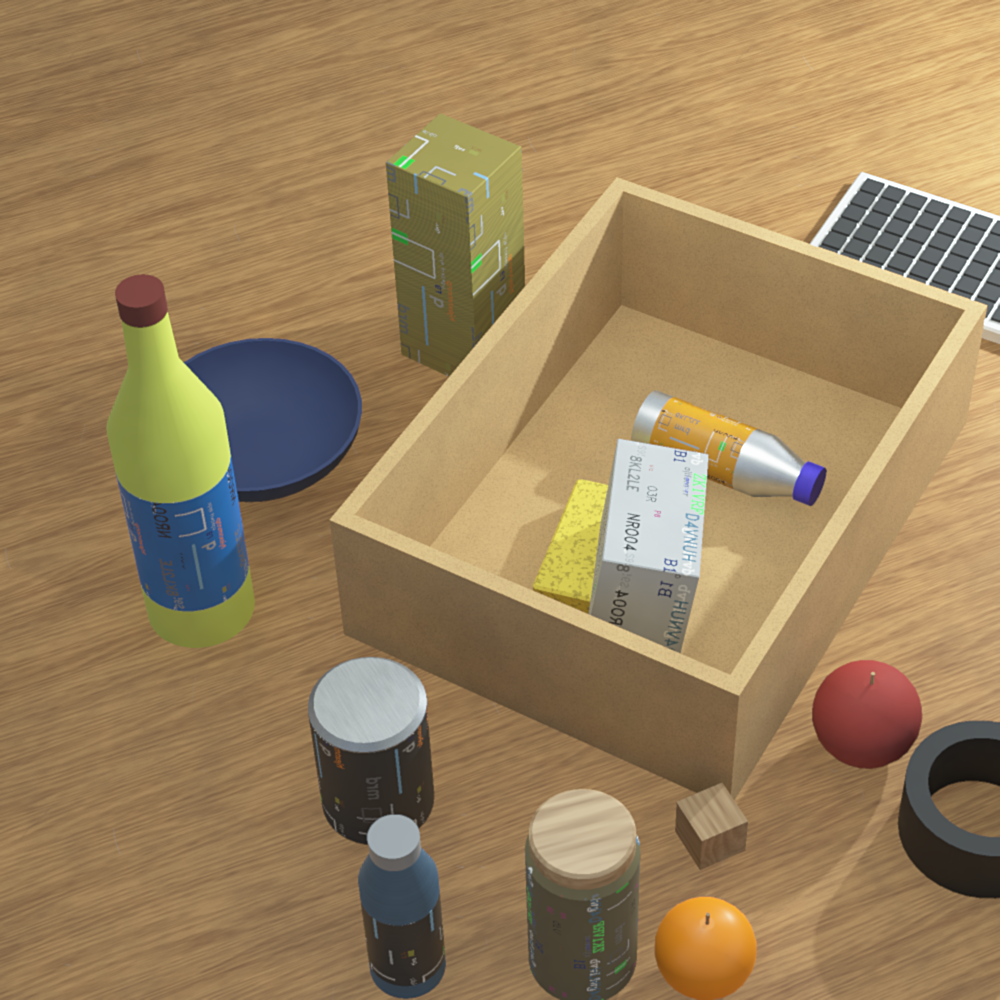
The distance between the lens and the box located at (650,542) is 148 cm.
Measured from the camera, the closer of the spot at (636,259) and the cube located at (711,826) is the cube located at (711,826).
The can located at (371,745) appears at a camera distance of 138 cm.
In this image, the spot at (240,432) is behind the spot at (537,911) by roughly 39 cm.
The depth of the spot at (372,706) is 140 cm.
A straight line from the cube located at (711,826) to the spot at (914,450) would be 32 cm long.
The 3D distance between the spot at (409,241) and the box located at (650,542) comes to 33 cm.
